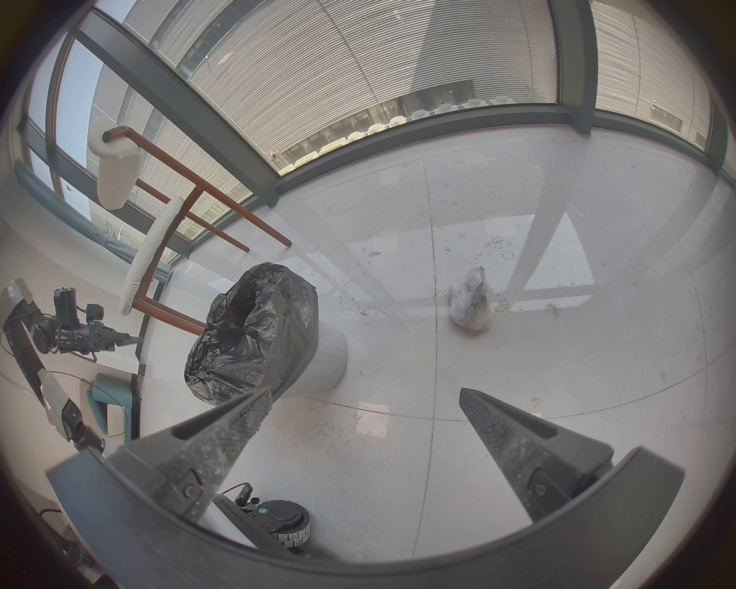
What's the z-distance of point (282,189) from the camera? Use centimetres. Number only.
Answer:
95.1
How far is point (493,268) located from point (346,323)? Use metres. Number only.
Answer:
0.376
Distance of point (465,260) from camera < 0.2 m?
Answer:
no
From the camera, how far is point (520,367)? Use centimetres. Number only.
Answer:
30.2
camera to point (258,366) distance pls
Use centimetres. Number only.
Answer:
24.5
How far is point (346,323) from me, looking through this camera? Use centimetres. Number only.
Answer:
50.5
